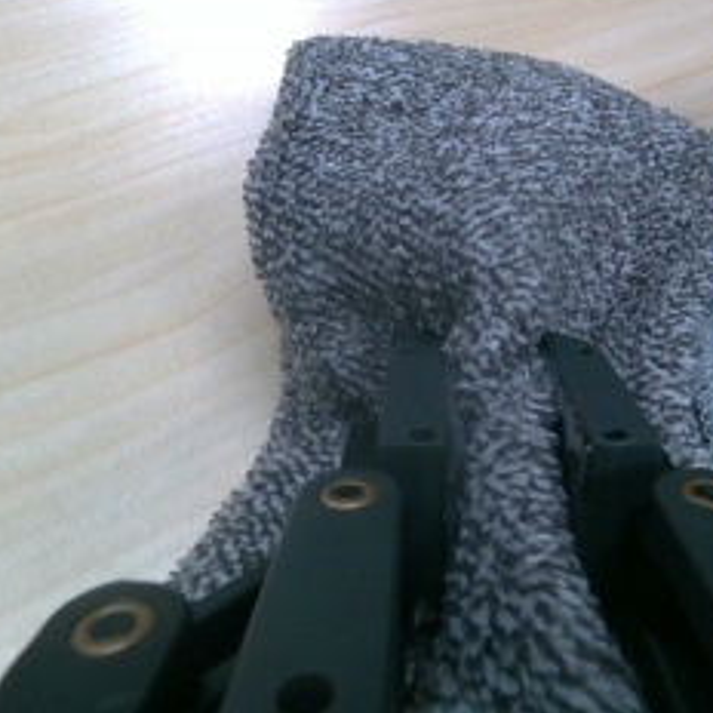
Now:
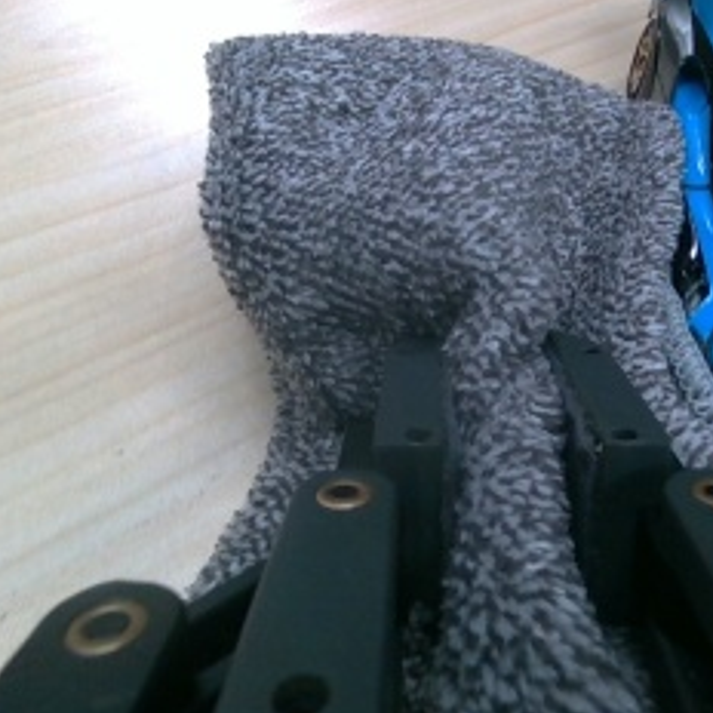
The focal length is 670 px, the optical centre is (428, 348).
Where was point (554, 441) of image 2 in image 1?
moved
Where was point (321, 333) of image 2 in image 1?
moved
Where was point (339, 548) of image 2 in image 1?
on the gripper
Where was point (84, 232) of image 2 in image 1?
[40, 389]
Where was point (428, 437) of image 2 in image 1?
on the gripper
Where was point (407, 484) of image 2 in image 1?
on the gripper
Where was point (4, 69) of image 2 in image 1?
out of view
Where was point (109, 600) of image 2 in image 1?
on the gripper
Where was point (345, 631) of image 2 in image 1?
on the gripper
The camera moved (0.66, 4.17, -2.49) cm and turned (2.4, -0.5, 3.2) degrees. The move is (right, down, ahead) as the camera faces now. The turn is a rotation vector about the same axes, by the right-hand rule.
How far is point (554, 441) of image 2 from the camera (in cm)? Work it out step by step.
Match in image 1: it moved, so can't triangulate
Estimated depth ≈ 7.9 cm
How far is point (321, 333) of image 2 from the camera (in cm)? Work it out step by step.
Match in image 1: it moved, so can't triangulate
Estimated depth ≈ 9.3 cm
